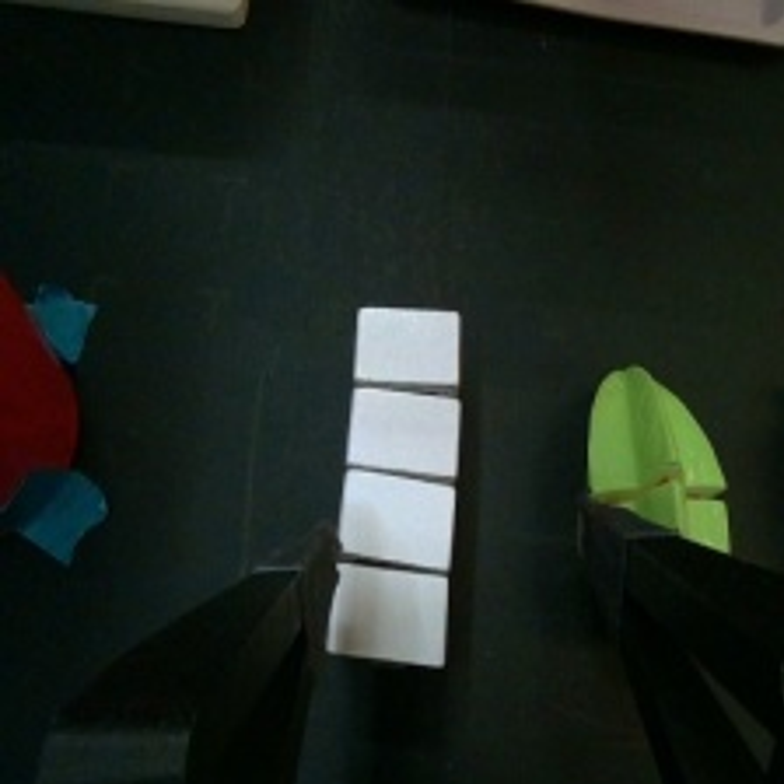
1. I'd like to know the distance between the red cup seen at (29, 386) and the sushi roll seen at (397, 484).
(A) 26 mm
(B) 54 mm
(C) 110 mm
C
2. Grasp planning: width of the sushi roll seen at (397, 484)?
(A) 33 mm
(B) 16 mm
A
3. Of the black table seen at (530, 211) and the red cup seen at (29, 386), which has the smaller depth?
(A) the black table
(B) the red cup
B
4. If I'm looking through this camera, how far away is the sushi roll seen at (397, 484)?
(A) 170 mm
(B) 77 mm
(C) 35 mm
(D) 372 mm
A
